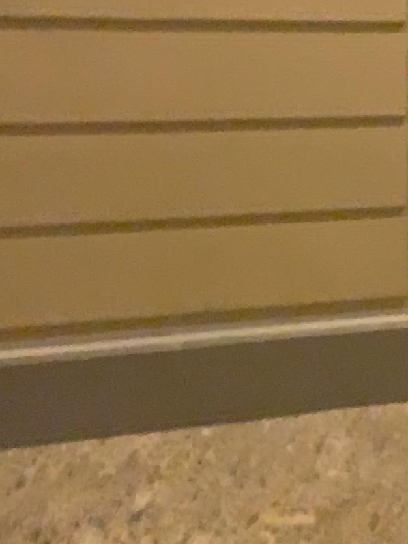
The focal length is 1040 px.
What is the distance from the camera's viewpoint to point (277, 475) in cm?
281

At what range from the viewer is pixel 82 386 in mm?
3168

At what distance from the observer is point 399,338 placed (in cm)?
344

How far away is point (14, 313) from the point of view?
10.4ft

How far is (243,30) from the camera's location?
3.22m

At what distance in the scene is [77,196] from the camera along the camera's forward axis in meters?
3.16

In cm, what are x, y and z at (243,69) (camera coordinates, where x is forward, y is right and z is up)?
(323, 12, 63)

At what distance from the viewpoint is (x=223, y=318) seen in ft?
10.9

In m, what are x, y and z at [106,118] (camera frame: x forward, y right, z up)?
(3.15, -0.29, 0.46)

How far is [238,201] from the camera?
3.28 meters

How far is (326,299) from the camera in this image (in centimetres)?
340
